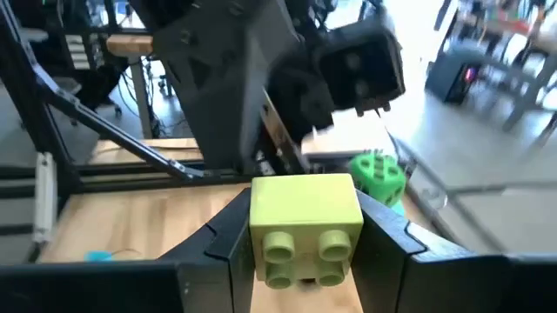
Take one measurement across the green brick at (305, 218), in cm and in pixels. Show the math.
Physical size: about 3.2 cm
Edges: (303, 175), (309, 277)
Apparent size = sqrt((309 - 303)^2 + (277 - 175)^2) = 102 px
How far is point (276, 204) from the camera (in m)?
0.08
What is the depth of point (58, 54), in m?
1.47
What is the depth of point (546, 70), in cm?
260.9
